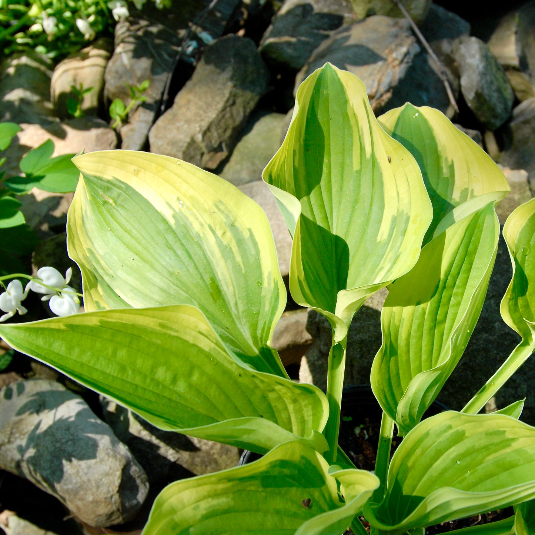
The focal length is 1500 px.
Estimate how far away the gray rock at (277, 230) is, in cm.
120.9
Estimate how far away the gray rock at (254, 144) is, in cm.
148.0
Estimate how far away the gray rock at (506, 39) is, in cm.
179.5
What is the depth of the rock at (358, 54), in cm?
141.5
